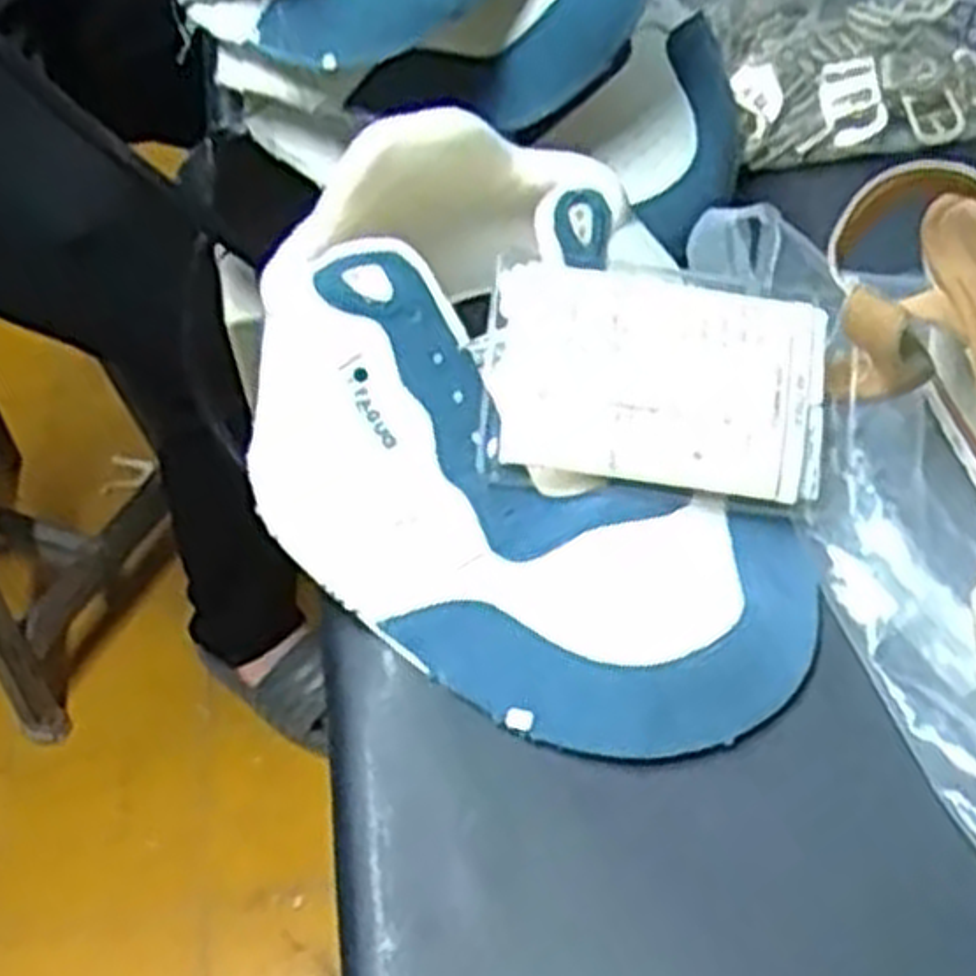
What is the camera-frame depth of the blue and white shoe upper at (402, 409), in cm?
44.5
